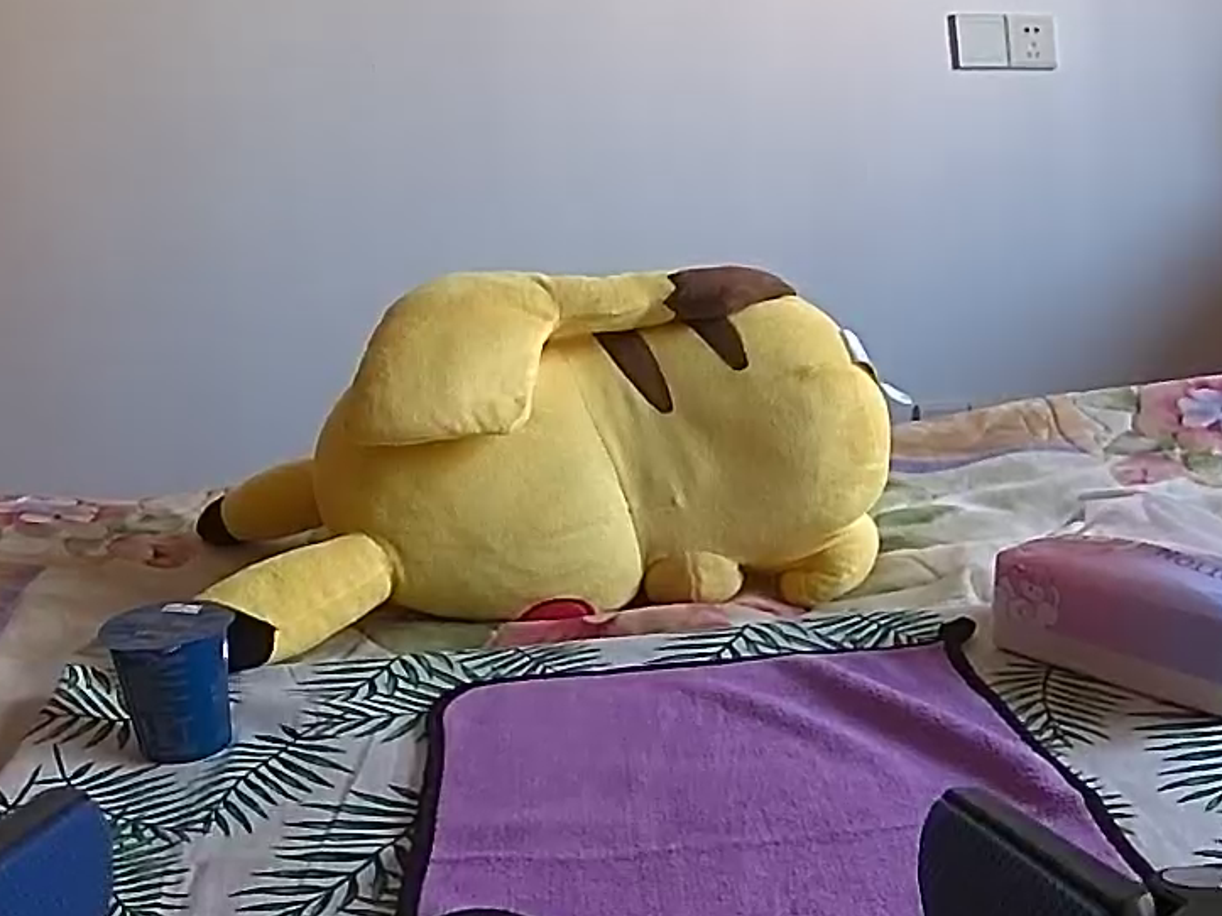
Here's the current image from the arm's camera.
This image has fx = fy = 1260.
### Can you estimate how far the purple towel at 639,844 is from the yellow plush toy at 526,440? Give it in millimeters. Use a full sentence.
The purple towel at 639,844 lies at a distance from the yellow plush toy at 526,440 of about 349 millimeters.

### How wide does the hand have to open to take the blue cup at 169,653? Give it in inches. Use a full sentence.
A grasp on the blue cup at 169,653 requires a jaw opening of about 2.2 inches.

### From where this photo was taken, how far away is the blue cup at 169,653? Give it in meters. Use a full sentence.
The depth of the blue cup at 169,653 is 0.590 meters.

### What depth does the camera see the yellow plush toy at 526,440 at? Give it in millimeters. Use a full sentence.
In this image, the depth of the yellow plush toy at 526,440 is roughly 794 millimeters.

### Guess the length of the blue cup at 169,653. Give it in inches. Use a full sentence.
The physical length of the blue cup at 169,653 comes to roughly 3.1 inches.

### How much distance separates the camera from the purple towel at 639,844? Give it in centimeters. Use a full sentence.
Looking through the camera, the purple towel at 639,844 is about 49.9 centimeters away.

